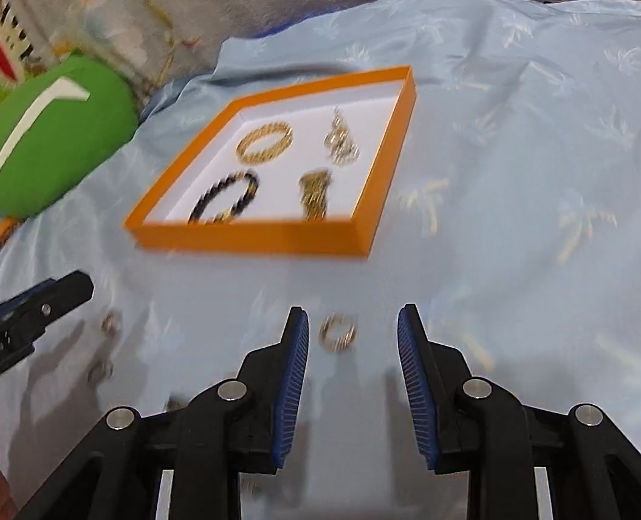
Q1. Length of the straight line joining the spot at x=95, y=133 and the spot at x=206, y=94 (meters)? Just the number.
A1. 0.221

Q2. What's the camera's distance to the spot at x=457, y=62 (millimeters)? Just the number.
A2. 319

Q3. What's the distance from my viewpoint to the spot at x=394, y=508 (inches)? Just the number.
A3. 4.7

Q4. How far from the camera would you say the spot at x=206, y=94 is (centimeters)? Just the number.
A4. 48.3

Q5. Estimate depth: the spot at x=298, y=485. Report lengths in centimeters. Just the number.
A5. 13.7

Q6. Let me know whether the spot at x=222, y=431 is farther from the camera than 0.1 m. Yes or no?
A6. no

